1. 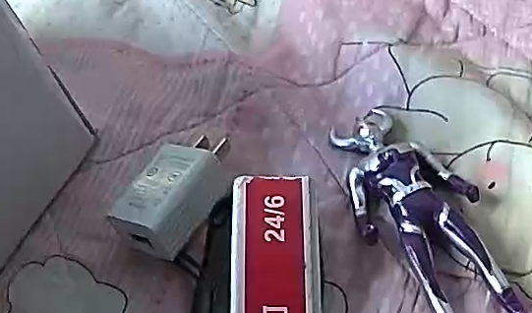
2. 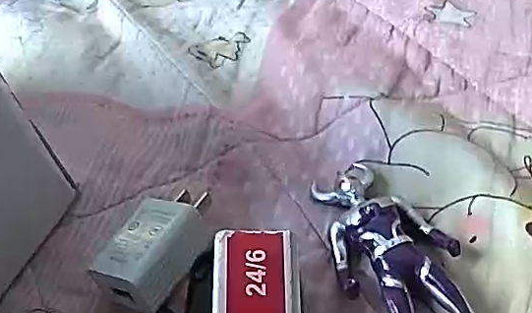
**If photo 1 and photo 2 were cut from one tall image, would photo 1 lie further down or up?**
down

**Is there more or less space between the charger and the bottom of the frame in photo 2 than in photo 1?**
less

